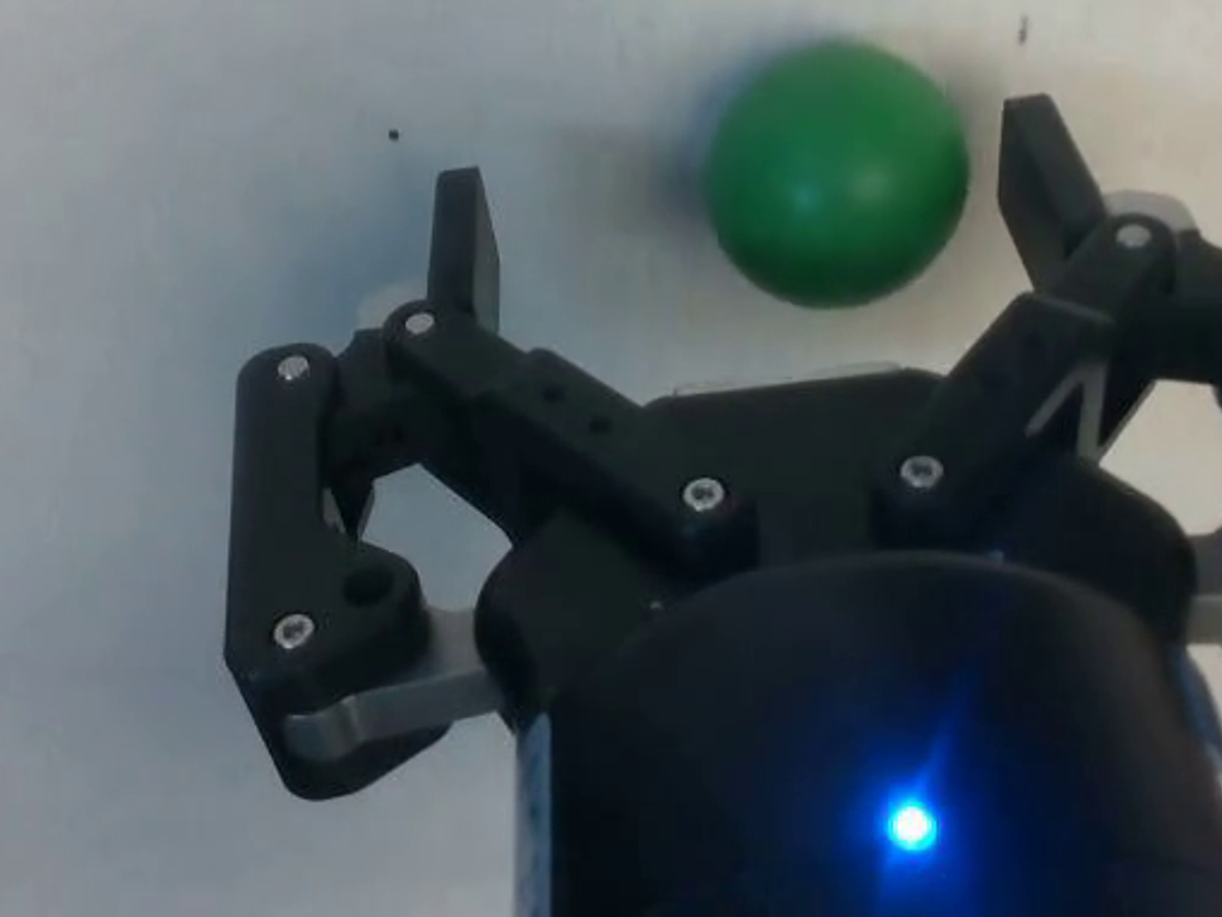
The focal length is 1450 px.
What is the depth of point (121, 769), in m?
0.41
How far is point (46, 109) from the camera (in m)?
0.27
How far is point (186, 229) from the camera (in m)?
0.29
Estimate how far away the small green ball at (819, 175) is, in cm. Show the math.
True size ≈ 4.4 cm
Edges: (701, 197), (968, 149)
Size in the image = √((968 - 701)² + (197 - 149)²) = 271 px
Depth = focal length × true size / size in the image = 1450 × 4.4 / 271 = 23.5 cm
